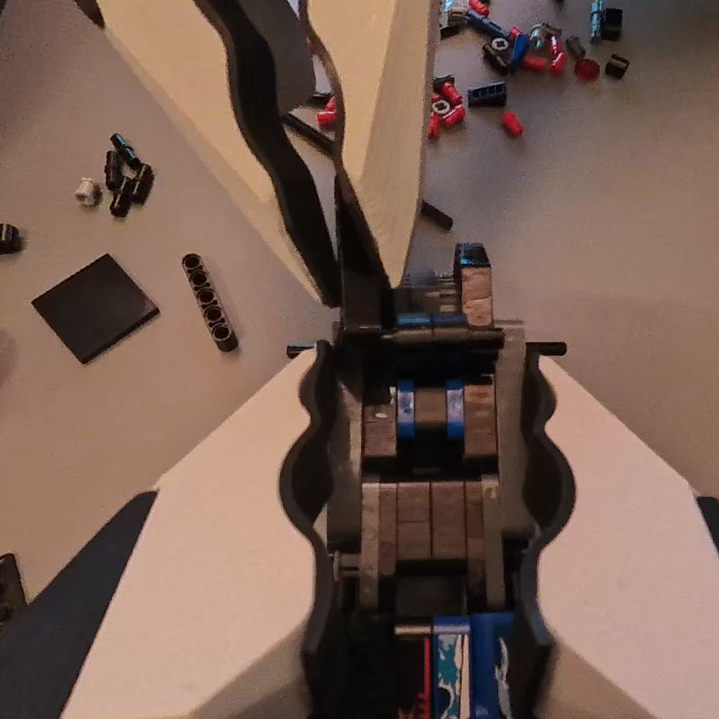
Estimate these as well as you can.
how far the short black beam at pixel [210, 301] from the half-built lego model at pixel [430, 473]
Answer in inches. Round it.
Approx. 5 in.
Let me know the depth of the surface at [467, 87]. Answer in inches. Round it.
Approx. 11 in.
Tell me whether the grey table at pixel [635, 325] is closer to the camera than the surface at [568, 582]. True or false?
False.
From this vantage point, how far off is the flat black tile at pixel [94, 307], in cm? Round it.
Approx. 24 cm.
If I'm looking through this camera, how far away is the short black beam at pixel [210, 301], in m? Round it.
Approx. 0.23 m.
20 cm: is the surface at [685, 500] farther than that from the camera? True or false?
False.
